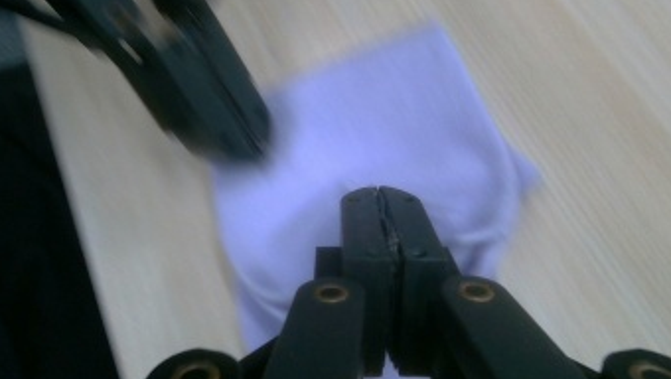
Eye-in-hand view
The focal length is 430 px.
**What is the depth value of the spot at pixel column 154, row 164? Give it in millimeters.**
146 millimeters.

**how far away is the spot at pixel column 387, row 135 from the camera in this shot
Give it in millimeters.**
147 millimeters.

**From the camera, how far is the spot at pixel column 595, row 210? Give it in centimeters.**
13.8 centimeters.

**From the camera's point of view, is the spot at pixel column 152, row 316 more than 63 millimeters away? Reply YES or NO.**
YES.

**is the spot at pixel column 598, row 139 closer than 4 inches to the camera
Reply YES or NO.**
NO.

